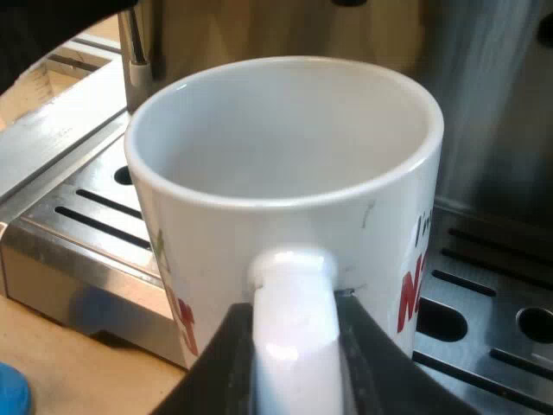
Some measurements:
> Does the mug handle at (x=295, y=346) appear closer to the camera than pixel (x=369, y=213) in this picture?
yes
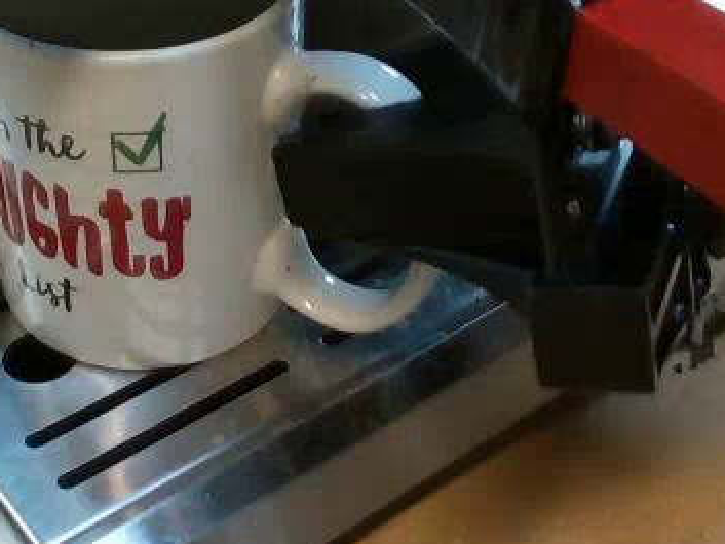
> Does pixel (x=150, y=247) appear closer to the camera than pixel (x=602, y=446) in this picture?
yes
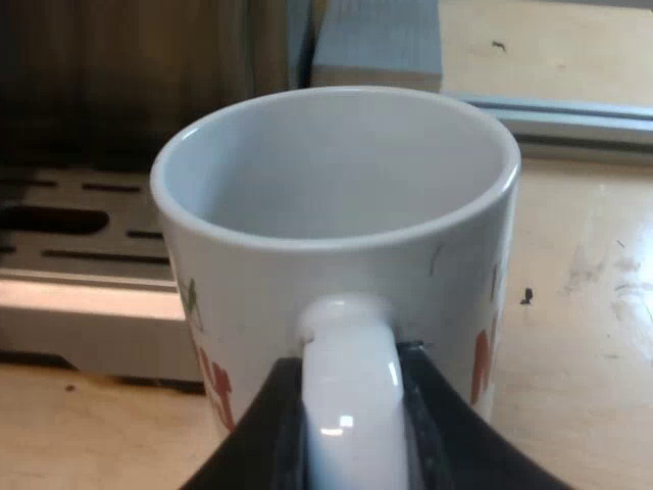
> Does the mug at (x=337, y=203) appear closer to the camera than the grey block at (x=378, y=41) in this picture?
yes
